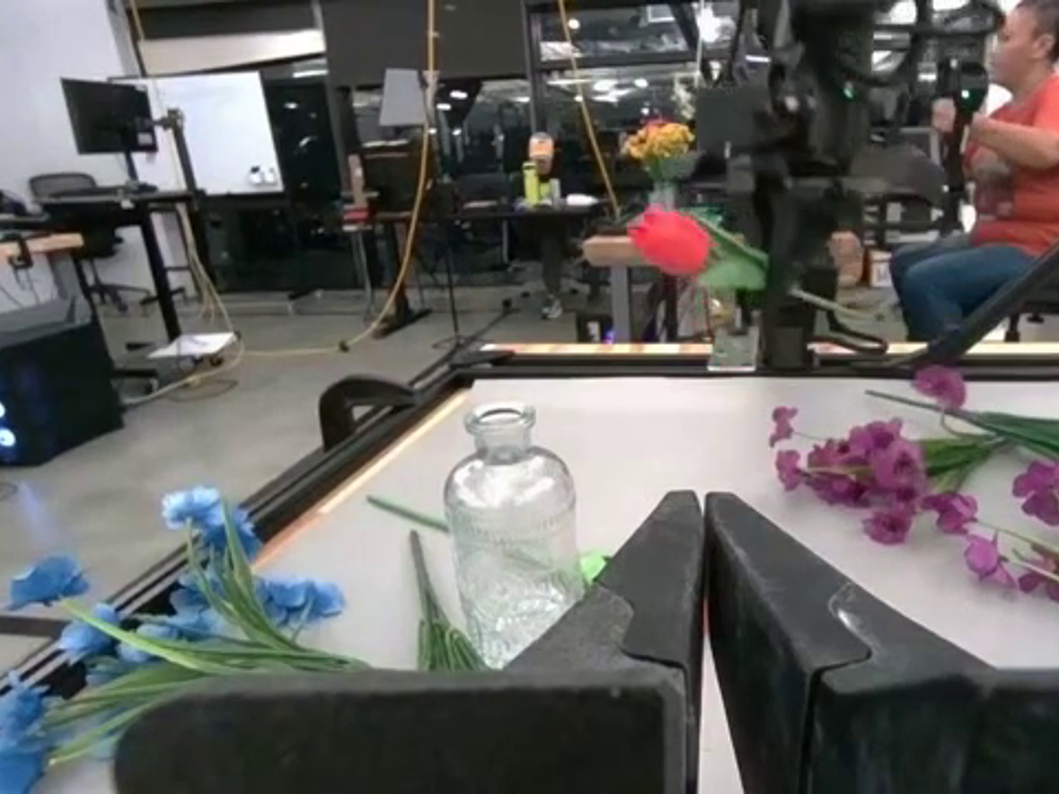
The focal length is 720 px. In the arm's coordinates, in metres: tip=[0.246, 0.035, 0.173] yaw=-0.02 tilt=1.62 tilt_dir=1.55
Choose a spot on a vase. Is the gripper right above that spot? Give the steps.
Vase: at (510, 550)
Where the gripper would land: below the image
Gap right in the image ~ -0.074 m
Gap up in the image ~ 0.212 m
Image right, in the arm's axes = (cos(yaw), sin(yaw)) = (cos(-0.02), sin(-0.02)) = (1.000, -0.020)
Image up, in the arm's axes = (-sin(yaw), cos(yaw)) = (0.020, 1.000)
Move = gap right * image right + gap up * image up = -0.074 * (1.000, -0.020) + 0.212 * (0.020, 1.000) = (-0.070, 0.213) m
New position = tip + move = (0.246, 0.035) + (-0.070, 0.213) = (0.176, 0.248) m
Distance to move = sqrt((-0.070)**2 + 0.213**2) = 0.224 m
Lined up (within 0.02 m)? 0.224 >= 0.02, so no
